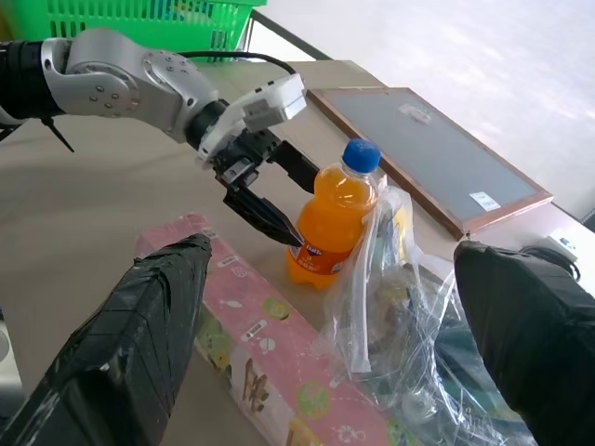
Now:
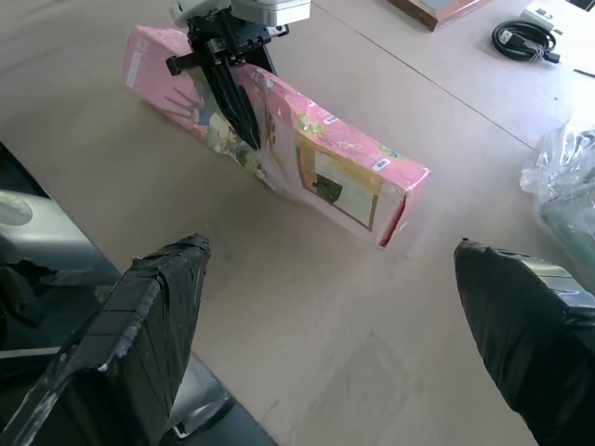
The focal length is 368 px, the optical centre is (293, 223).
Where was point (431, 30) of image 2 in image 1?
[457, 239]
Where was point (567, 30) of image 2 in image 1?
[592, 263]
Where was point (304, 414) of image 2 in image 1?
out of view
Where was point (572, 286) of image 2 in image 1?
on the gripper
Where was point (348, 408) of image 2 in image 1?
out of view
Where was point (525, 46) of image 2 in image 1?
hidden
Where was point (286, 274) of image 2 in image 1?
out of view
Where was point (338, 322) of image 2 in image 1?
out of view
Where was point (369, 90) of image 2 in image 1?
hidden
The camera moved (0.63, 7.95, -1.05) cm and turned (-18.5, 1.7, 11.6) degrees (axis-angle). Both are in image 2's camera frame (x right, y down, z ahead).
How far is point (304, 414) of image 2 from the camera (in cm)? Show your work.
In image 1: out of view, so can't triangulate
Estimated depth ≈ 24.2 cm
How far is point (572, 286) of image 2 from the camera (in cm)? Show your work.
In image 1: it moves with the camera, so can't triangulate
Estimated depth ≈ 6.8 cm
